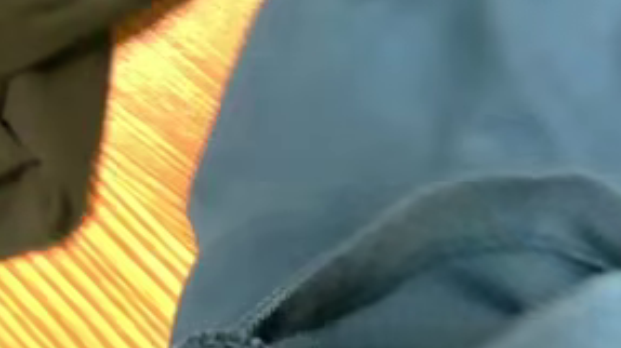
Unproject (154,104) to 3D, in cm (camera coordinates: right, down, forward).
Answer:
(-5.6, -2.5, 24.7)

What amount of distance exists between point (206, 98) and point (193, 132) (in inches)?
0.52

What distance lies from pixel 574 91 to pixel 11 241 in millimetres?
201

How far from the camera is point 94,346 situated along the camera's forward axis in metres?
0.256

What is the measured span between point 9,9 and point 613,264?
217 mm

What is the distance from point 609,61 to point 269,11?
11.5cm

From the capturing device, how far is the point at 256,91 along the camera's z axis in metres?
0.247

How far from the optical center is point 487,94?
0.832 feet

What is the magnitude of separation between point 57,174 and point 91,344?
2.75 inches

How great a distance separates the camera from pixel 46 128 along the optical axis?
226mm

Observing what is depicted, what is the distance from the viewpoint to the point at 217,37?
0.247m

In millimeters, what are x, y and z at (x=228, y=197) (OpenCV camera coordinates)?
(-29, 8, 246)

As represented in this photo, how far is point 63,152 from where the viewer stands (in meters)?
0.231

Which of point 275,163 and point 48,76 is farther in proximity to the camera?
point 275,163

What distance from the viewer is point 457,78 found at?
9.94 inches

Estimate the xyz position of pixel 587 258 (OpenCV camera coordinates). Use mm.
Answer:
(90, 28, 253)

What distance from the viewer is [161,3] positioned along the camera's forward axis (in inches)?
9.53

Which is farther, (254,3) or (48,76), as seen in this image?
(254,3)

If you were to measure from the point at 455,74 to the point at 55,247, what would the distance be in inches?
6.11

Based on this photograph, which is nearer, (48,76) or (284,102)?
(48,76)

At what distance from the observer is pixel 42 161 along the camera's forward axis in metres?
0.227
